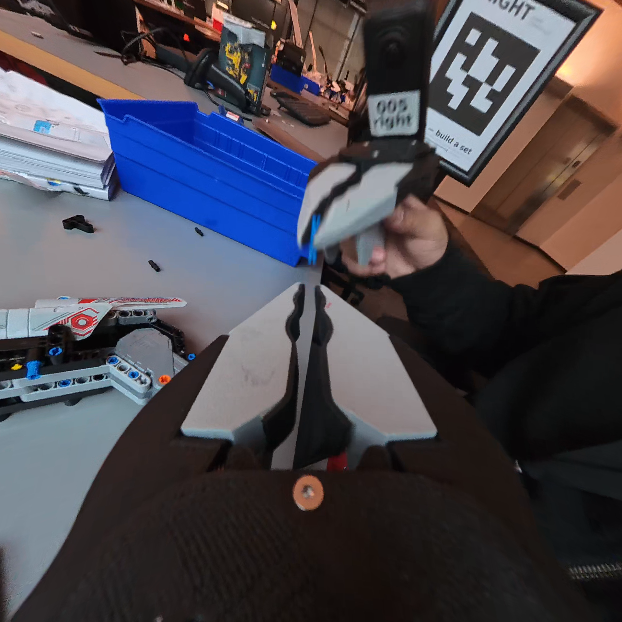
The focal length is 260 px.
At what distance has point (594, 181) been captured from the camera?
419.4cm

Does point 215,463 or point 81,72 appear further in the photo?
point 81,72

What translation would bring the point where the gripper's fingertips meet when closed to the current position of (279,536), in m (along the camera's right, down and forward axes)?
(-0.005, 0.053, -0.108)

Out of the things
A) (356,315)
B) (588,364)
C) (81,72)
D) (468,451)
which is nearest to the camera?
(468,451)

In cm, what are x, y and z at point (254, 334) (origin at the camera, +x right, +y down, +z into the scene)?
(-2.1, 0.9, 9.5)

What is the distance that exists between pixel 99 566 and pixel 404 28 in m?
0.268

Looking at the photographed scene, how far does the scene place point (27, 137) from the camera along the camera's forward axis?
0.296 meters

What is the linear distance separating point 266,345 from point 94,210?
359mm

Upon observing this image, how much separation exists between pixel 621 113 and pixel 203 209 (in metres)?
6.440

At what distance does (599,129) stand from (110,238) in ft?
22.224

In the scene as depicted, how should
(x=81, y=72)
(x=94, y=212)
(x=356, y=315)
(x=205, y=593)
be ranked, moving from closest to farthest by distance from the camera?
(x=205, y=593) → (x=356, y=315) → (x=94, y=212) → (x=81, y=72)

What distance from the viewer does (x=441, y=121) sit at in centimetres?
57.2

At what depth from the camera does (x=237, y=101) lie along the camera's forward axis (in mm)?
706

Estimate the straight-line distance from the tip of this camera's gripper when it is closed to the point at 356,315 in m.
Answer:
0.052

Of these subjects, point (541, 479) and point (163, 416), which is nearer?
point (163, 416)

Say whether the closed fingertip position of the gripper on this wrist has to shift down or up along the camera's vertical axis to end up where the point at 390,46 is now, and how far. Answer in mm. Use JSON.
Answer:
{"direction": "up", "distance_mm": 162}

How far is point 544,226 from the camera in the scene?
4.766 metres

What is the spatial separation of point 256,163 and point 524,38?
0.553m

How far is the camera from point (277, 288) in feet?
1.129

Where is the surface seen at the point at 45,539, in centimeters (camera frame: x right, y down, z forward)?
(-13.4, 11.5, 13.1)

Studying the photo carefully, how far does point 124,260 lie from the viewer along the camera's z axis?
0.914 ft

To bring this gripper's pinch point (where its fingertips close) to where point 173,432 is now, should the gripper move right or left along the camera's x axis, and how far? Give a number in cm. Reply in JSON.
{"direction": "left", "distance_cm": 3.4}

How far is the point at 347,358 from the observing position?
86 mm

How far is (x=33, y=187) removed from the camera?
30.2 centimetres

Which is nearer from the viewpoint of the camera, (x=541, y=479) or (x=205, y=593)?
(x=205, y=593)

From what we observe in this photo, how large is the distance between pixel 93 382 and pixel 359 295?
1216mm

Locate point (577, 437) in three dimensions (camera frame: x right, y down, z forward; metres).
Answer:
(0.196, 0.093, 0.192)
